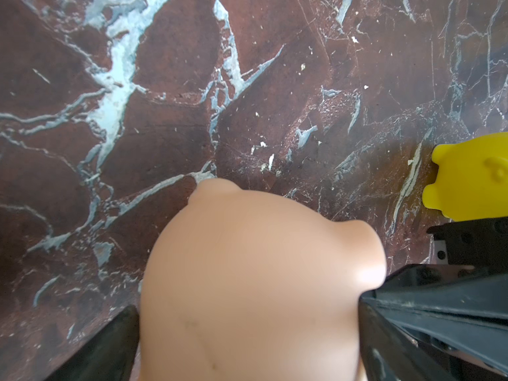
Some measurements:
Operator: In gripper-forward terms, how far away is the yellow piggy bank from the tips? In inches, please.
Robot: 4.7 inches
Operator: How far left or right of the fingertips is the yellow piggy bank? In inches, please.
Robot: right 8.7 inches
